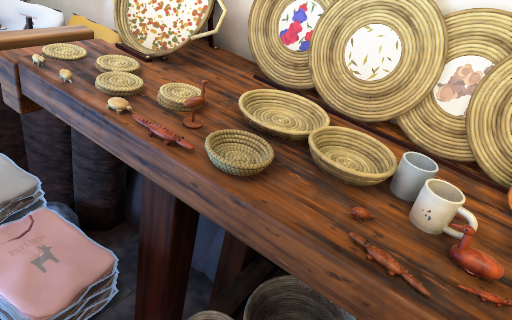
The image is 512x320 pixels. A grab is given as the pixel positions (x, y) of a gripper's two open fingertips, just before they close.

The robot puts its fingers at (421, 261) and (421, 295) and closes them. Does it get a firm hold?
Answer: No

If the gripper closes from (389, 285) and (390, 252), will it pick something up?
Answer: Yes

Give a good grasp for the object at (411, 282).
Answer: [[368, 272], [398, 255]]

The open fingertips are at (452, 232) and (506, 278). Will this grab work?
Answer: Yes

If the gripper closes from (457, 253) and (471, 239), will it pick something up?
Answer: Yes

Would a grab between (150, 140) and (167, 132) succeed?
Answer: Yes

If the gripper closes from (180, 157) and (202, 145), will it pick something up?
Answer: No

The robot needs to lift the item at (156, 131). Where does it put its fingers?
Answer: [[150, 143], [172, 130]]

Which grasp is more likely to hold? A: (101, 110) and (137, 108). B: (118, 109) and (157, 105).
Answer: A

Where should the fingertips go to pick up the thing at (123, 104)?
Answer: [[97, 111], [140, 108]]

